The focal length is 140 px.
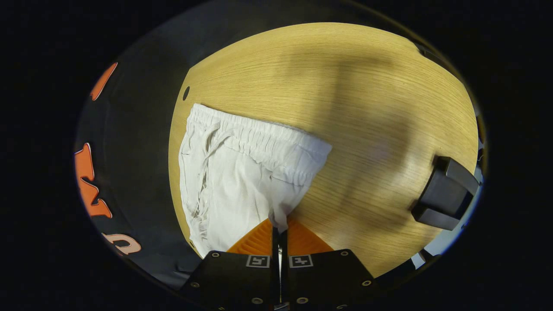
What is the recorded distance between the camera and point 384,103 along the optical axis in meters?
0.081

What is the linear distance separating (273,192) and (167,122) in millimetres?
551

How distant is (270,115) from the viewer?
0.488 feet

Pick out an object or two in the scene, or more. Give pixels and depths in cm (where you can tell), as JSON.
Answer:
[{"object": "cloth drawstring", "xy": [204, 165], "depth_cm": 21.7}, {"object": "black block", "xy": [444, 195]}]

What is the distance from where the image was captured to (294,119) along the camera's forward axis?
13.3 cm

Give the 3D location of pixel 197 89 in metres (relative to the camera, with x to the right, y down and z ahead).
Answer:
(-0.215, -0.213, 0.282)

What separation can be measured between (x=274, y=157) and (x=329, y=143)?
0.056 m

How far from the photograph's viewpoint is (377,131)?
0.293 feet

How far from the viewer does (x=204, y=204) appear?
23.7cm

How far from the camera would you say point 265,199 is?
14.5 centimetres

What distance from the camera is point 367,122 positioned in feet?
0.307

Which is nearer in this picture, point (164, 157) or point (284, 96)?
point (284, 96)

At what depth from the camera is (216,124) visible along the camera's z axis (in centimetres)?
19.3

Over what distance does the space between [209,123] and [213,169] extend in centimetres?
8.8

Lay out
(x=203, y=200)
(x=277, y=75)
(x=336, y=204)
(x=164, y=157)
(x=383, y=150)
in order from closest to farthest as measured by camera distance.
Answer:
(x=383, y=150)
(x=336, y=204)
(x=277, y=75)
(x=203, y=200)
(x=164, y=157)

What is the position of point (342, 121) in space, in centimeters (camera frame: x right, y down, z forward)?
(5.6, -3.7, 10.6)

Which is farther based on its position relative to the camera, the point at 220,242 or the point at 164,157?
the point at 164,157

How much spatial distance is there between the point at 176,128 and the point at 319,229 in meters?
0.514
